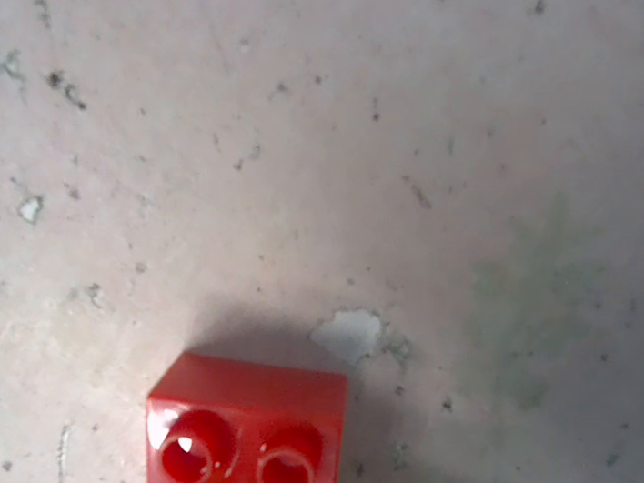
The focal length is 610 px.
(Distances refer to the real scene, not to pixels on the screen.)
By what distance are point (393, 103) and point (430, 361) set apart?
0.042 m

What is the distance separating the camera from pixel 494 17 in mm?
104

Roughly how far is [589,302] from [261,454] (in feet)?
0.202

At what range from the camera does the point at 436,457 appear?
0.115m

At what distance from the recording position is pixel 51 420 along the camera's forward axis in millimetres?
120

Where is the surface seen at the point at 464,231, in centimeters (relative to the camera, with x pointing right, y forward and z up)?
(2.4, 10.9, 0.0)

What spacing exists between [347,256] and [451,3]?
3.9 cm

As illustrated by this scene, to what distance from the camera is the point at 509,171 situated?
10.7cm

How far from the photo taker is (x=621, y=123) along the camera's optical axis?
10.5cm

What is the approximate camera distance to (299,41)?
0.106 m

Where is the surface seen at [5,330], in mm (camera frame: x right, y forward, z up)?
(-63, 118, -17)

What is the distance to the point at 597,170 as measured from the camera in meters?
0.106

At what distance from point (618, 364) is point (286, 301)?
0.198 feet

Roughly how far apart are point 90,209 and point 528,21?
0.255 feet

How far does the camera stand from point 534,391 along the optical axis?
11.2 cm

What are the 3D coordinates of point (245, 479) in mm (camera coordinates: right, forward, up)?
(-13, 95, -37)

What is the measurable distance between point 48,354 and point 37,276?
0.047ft

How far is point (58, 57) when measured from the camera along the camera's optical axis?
109 millimetres
